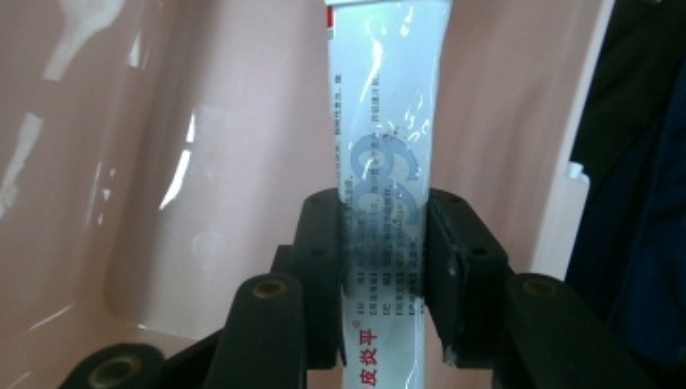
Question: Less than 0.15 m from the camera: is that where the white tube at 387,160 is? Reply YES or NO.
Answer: YES

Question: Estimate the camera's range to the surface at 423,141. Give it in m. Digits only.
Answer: 0.090

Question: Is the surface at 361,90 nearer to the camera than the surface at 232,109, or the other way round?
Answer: surface at 361,90

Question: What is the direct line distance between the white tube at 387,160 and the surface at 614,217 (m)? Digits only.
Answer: 0.287

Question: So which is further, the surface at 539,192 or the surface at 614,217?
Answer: surface at 614,217

